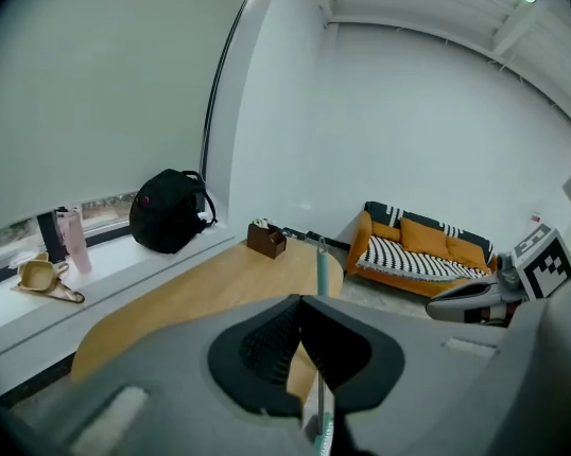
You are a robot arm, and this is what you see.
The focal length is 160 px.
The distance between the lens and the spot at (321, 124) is 4.9 feet.
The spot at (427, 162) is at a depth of 3.8 feet.
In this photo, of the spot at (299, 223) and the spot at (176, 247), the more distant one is the spot at (299, 223).
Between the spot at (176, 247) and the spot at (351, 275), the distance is 4.4 feet.
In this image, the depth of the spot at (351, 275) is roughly 4.5 feet.
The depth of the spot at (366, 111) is 4.2 feet.
